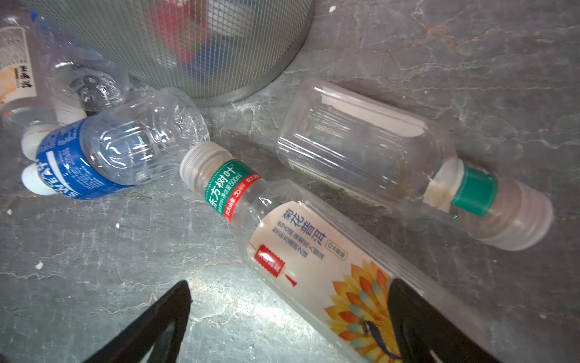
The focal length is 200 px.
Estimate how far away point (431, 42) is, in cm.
18.3
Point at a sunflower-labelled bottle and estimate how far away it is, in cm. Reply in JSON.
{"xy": [371, 303], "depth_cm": 10.2}
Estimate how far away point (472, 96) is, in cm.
17.1
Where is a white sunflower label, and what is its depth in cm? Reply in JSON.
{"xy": [333, 279], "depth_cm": 10.8}
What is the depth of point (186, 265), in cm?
19.1
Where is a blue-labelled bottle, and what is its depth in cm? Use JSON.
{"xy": [127, 145], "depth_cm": 15.5}
